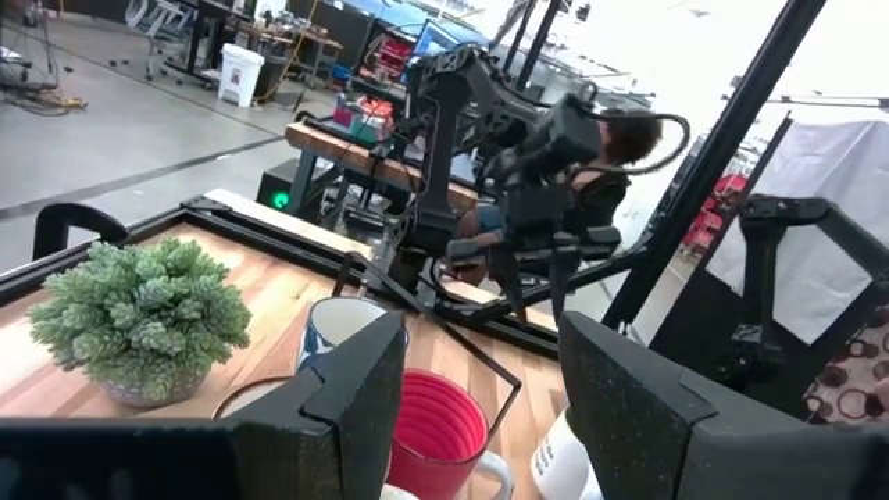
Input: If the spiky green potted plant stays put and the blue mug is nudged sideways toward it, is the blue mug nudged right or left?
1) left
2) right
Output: 1)
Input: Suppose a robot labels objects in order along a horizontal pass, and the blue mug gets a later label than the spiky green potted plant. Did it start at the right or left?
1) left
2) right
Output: 1)
